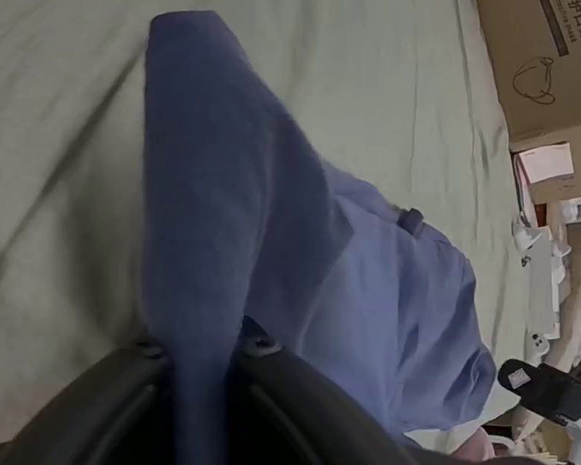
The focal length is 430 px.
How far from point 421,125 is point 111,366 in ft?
1.400

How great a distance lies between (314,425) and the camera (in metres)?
0.073

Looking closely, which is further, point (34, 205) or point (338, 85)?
point (338, 85)

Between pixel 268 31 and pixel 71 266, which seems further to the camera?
pixel 268 31

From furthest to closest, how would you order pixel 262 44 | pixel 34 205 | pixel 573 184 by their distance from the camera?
pixel 573 184 > pixel 262 44 > pixel 34 205

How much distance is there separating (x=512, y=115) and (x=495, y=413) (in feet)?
2.266

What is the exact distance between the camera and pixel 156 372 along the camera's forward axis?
8.6 cm

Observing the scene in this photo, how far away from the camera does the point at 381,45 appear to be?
38.7 centimetres

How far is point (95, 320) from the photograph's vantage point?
14.4cm

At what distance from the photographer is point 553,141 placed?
93.1 centimetres

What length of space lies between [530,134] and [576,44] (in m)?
0.276

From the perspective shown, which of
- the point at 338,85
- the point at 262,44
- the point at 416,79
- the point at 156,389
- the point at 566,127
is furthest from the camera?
the point at 566,127

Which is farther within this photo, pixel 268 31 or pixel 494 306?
pixel 494 306

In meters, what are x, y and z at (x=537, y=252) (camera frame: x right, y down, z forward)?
(0.641, 0.077, 1.017)

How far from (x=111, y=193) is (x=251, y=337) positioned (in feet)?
0.282

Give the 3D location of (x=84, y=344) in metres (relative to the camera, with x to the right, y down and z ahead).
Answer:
(-0.071, 0.043, 0.139)

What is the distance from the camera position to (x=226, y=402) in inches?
3.80

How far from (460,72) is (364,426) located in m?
0.697

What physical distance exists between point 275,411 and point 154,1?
181mm

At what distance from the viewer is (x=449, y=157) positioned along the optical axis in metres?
0.511

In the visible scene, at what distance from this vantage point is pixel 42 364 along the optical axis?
12.6 cm

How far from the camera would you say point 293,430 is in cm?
7.3

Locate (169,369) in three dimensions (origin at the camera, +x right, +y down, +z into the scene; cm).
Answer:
(-2.6, 3.2, 9.3)
